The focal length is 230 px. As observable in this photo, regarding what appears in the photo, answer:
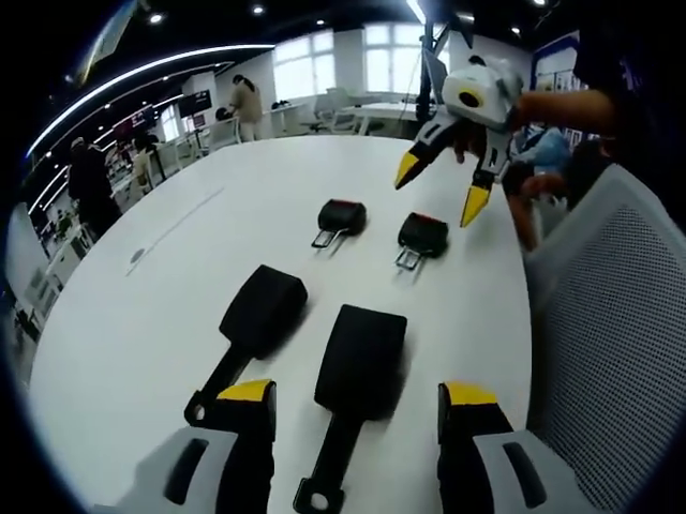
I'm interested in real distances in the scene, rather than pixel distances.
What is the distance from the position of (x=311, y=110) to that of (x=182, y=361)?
439.1cm

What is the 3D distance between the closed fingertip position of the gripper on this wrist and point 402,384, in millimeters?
57

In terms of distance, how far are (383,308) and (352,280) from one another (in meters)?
0.045

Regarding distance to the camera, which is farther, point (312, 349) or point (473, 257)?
point (473, 257)

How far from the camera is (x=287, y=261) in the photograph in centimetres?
24.7

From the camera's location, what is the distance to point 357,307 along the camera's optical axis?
0.535ft

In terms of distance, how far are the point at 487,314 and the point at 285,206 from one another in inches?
12.20

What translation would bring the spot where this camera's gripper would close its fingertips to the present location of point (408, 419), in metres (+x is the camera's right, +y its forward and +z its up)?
(0.036, 0.019, -0.047)

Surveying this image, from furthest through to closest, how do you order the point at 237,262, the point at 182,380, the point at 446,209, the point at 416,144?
the point at 446,209, the point at 237,262, the point at 416,144, the point at 182,380

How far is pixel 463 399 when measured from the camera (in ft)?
0.272

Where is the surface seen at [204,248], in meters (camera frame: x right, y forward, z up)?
(-0.214, 0.275, 0.034)

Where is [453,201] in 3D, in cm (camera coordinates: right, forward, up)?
(16.1, 32.6, 11.3)

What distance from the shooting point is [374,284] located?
220mm

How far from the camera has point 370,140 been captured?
1.953ft

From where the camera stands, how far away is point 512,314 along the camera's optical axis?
0.604ft

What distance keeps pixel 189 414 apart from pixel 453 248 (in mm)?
320

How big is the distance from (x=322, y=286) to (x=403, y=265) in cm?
8.7

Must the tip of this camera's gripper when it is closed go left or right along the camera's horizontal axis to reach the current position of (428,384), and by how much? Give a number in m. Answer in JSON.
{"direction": "right", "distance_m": 0.054}

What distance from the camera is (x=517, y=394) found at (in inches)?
5.19

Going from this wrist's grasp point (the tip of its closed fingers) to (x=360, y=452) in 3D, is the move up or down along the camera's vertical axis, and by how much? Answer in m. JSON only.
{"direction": "down", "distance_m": 0.065}

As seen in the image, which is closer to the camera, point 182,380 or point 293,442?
point 293,442

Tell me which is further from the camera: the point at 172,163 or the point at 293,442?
the point at 172,163

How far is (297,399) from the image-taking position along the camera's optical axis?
147 mm

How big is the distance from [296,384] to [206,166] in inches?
30.91

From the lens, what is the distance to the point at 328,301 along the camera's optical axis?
0.683 ft

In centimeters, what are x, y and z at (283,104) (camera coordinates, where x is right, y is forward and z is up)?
(-134.2, 333.9, 324.2)

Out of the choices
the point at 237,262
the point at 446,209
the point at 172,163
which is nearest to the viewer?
the point at 237,262
